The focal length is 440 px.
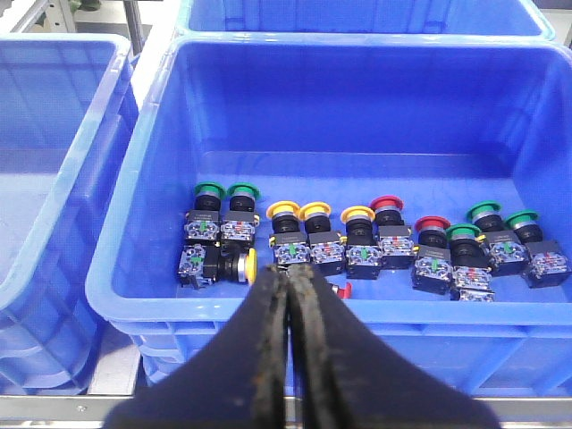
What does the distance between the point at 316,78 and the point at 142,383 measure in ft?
1.16

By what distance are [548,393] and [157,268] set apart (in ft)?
1.15

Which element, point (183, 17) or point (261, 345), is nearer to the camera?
point (261, 345)

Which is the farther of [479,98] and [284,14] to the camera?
[284,14]

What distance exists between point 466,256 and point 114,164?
0.35 meters

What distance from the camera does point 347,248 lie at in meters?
0.46

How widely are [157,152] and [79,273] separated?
0.385 feet

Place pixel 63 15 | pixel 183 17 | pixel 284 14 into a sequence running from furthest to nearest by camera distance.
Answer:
pixel 63 15 → pixel 284 14 → pixel 183 17

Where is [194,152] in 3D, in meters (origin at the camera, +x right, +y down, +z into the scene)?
(-0.112, -0.051, 0.532)

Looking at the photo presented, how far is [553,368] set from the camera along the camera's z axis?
0.34 m

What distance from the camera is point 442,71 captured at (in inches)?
19.29

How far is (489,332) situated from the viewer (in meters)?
0.28

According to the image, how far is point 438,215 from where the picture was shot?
0.52 m

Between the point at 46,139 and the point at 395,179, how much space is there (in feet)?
1.46

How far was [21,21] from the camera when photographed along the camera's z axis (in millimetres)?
858

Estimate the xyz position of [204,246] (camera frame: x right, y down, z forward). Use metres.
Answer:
(-0.085, 0.053, 0.452)

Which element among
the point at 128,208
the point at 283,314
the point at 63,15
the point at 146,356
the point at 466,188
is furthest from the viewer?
the point at 63,15

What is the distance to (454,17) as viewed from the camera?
72.8 centimetres

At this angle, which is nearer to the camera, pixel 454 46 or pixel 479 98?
pixel 454 46

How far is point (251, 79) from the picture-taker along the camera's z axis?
1.635 ft

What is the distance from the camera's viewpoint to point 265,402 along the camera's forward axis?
0.06 m

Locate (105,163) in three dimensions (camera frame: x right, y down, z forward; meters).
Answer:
(-0.154, -0.027, 0.374)

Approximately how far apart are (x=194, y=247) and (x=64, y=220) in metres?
0.15
